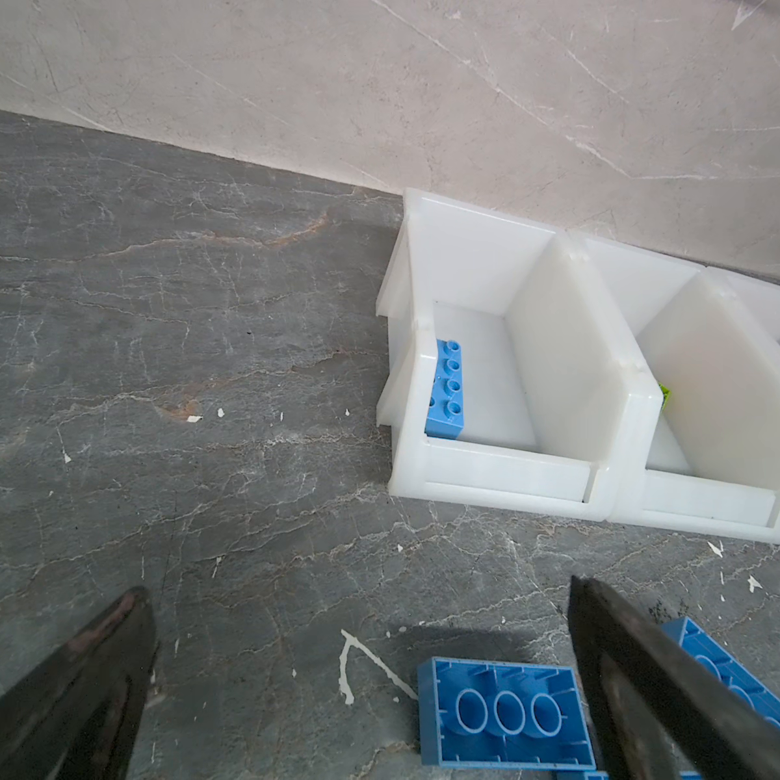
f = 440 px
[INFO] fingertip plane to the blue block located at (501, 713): 4 centimeters
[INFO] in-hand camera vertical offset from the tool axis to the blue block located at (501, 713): 11 centimeters down
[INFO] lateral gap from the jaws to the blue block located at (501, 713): 5 centimeters to the right
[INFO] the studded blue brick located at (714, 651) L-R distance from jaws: 16 centimeters to the right
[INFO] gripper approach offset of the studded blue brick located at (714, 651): 7 centimeters
